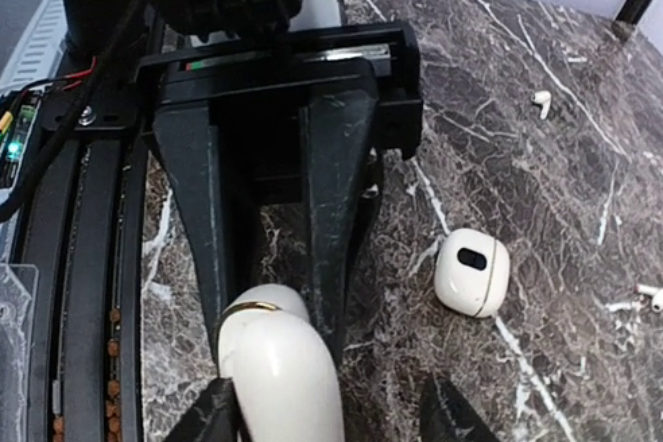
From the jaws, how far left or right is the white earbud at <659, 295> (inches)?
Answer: right: 9.8
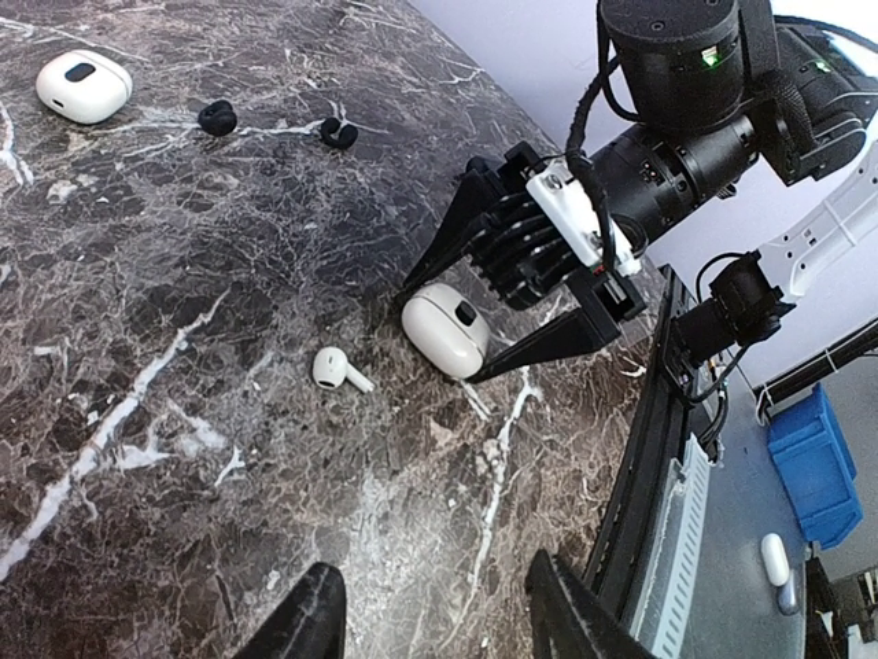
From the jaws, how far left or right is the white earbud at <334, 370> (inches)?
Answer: left: 1.7
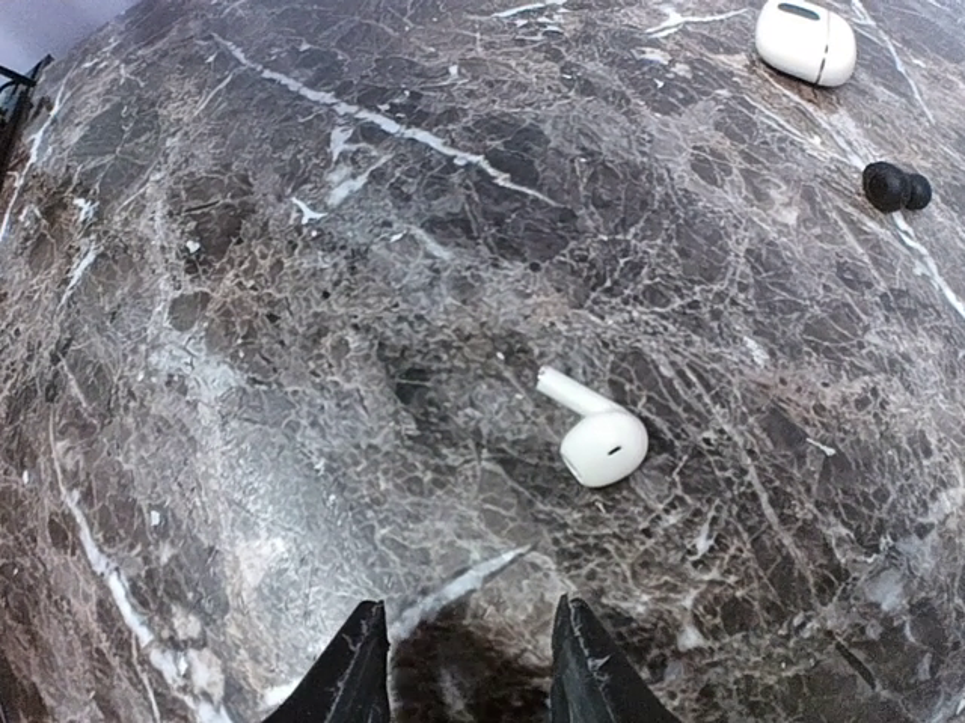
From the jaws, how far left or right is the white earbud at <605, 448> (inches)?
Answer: right: 1.1
